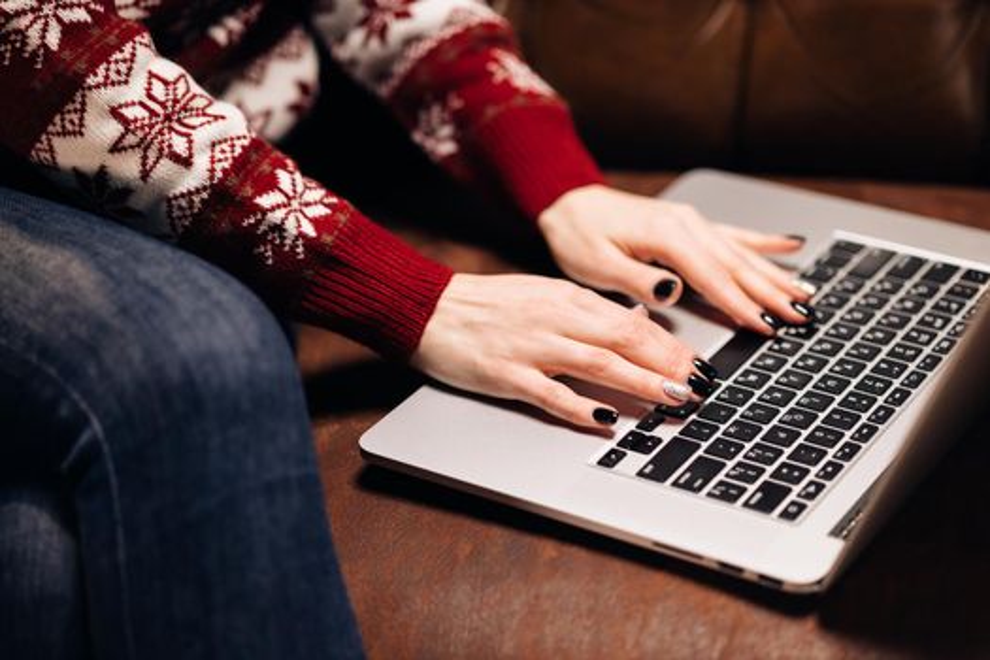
Relative to the camera, the keyboard key at (668, 459) sits at a depth of 42.4 inches.
distance from the laptop keyboard at (811, 383) to the keyboard key at (668, 459) is roughly 4.5 inches
